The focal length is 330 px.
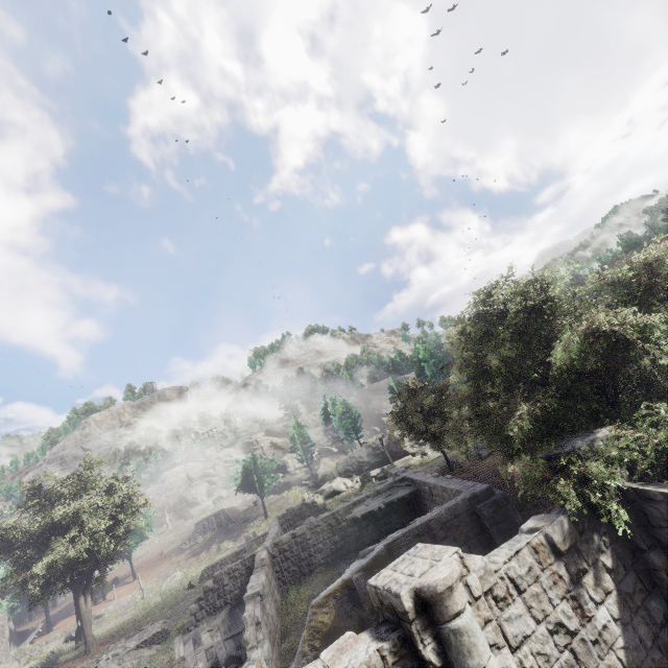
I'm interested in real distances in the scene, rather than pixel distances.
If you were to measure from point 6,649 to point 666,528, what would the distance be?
5874cm

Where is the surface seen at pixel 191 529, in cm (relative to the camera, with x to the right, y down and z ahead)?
(-2559, 3516, 6000)

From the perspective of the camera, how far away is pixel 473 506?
470 inches

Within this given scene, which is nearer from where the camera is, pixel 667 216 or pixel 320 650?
pixel 320 650

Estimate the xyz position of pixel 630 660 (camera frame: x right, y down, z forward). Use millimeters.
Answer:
(5022, 5516, 5648)

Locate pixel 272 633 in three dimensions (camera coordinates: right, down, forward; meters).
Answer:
(-2.52, 12.32, 13.76)

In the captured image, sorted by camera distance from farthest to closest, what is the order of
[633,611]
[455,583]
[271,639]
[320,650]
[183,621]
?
[183,621], [271,639], [320,650], [633,611], [455,583]

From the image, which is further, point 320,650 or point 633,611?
point 320,650

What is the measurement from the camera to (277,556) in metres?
18.7

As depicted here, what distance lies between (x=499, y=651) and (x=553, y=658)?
4.16 ft

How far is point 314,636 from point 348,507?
34.0ft

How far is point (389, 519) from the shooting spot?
20.3 metres

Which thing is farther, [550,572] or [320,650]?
[320,650]

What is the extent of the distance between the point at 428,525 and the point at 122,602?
46.8m

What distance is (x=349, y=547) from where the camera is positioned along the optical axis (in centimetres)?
1958

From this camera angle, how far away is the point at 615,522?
6.31 metres

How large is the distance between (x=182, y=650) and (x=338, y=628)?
10921mm

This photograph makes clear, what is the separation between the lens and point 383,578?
18.7 ft

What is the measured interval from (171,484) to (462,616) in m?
90.9

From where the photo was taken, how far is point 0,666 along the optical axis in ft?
96.9

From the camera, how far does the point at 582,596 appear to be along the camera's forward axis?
5.91 metres

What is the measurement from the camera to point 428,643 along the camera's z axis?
4699 mm

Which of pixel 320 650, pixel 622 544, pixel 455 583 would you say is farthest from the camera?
pixel 320 650
